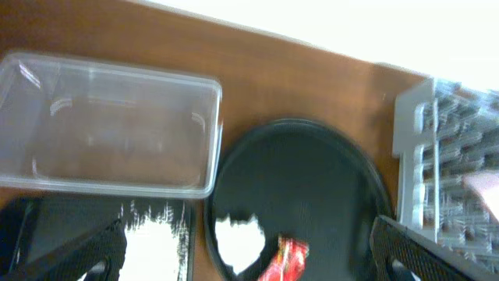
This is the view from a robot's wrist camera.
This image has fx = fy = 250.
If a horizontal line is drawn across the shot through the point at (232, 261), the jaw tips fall above it.
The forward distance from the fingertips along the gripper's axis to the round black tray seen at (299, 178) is 347mm.
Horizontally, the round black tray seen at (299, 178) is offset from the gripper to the right.
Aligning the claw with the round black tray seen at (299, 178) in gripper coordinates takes 92mm right and 214mm down.
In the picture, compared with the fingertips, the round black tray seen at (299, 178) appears higher.
